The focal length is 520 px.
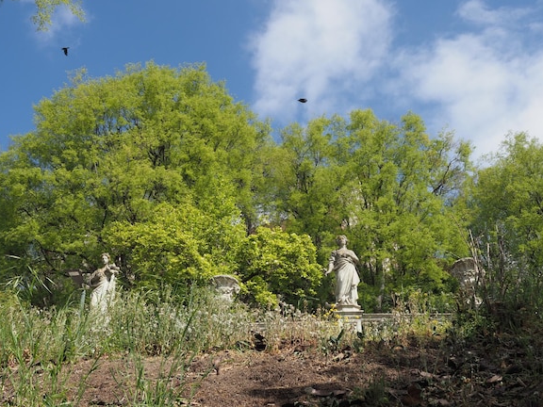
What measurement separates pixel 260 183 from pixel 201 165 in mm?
3490

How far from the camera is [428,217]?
19.9 meters

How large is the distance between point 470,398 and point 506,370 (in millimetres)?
642

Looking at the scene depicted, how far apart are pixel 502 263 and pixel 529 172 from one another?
64.8 ft

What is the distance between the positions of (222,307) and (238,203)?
15013 mm

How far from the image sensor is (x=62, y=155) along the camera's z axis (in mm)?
19138

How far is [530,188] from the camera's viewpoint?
2157 cm

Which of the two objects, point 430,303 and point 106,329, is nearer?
point 106,329

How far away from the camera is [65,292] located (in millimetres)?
17848

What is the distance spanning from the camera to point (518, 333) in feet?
15.8

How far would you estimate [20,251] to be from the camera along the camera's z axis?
789 inches

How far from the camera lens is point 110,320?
18.5 ft

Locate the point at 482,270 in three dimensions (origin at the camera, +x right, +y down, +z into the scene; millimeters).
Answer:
(2250, 720, 5512)

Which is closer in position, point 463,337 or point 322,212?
point 463,337

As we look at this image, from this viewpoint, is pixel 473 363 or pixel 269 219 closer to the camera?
pixel 473 363

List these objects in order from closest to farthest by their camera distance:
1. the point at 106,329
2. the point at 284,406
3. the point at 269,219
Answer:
the point at 284,406 < the point at 106,329 < the point at 269,219

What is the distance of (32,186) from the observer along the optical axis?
1938 cm

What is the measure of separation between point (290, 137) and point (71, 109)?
9.05 m

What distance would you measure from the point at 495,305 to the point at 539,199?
63.0 feet

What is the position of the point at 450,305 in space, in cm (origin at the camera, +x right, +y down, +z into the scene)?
(240, 137, 693)

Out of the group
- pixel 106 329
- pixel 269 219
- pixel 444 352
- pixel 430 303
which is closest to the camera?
pixel 444 352

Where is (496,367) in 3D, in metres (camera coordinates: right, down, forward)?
(1.76, 1.29, 4.04)

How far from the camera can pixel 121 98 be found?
1999 cm
